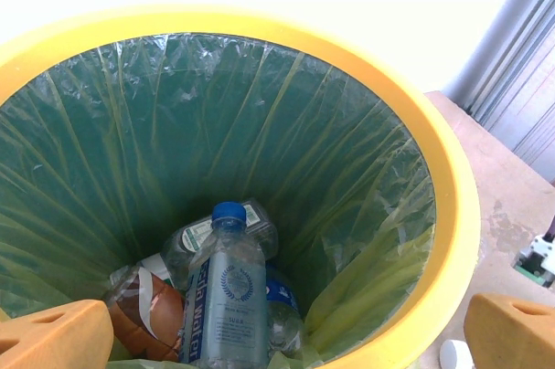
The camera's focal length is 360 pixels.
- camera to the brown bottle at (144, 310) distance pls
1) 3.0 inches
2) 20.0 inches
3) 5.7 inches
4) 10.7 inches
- 4)
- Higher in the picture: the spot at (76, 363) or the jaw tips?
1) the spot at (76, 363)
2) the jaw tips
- 2)
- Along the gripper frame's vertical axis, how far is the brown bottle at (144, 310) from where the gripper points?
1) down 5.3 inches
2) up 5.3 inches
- 1)
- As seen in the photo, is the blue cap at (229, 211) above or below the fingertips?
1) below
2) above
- 2)
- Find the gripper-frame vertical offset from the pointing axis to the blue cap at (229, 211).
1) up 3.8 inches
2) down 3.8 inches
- 2)
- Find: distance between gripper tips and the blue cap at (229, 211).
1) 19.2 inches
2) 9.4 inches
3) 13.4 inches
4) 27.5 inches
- 2)
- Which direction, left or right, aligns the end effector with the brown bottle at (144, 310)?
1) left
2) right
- 1)
